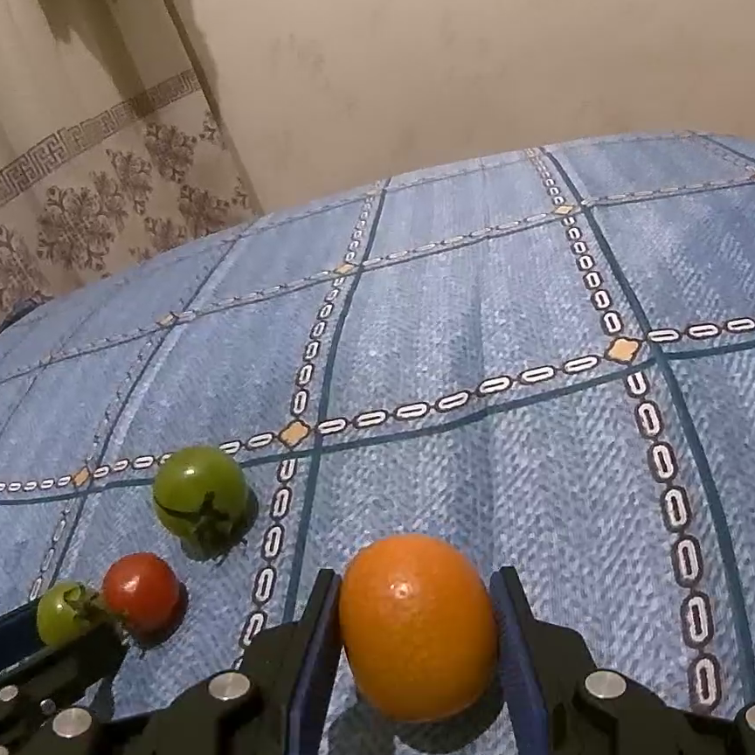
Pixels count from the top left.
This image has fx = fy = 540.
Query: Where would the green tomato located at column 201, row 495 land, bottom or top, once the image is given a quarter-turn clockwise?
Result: top
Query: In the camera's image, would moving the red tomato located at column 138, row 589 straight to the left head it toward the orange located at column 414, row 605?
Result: no
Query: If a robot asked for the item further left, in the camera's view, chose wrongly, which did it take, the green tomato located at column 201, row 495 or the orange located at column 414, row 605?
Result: the orange
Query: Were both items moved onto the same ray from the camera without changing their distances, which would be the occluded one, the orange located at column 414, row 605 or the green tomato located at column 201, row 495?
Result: the green tomato
